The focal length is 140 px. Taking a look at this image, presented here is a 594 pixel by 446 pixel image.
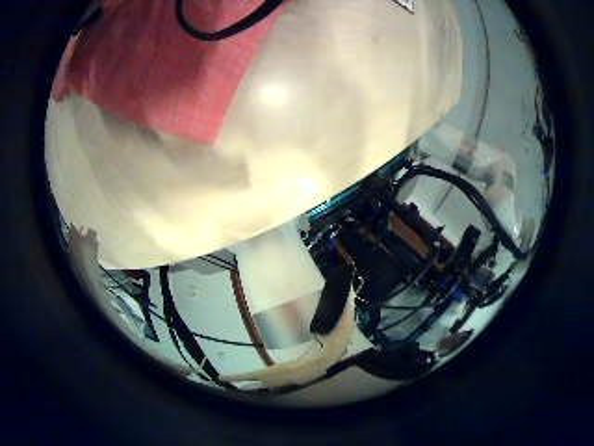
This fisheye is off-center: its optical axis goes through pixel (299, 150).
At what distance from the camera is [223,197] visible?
0.318 feet

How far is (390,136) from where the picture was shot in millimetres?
160

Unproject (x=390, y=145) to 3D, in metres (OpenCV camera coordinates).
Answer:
(0.125, -0.006, 0.170)

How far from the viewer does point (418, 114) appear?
17.7 centimetres

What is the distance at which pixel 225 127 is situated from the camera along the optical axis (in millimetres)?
77

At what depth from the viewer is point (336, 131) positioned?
116 millimetres

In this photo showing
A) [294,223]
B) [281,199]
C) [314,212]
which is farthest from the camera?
[314,212]

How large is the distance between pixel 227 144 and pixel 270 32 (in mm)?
71

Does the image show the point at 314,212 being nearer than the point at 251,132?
No

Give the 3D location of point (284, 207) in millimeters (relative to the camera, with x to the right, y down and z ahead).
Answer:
(-14, 55, 131)

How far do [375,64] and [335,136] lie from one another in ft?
0.250

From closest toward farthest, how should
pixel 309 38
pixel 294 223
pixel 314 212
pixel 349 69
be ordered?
pixel 309 38 < pixel 349 69 < pixel 294 223 < pixel 314 212

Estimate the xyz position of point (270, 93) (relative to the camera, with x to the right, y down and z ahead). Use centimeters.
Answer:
(-1.8, -3.4, 8.0)

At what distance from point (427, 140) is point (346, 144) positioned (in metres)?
0.316

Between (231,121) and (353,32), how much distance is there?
4.27 inches

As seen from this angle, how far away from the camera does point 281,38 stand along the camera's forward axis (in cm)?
6.7

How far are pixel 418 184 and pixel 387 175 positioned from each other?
4.037 ft

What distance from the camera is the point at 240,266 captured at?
0.415 ft

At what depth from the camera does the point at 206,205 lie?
0.305 ft

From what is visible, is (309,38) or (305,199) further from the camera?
(305,199)

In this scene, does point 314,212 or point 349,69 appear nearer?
point 349,69

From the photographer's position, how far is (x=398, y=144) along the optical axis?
0.179m
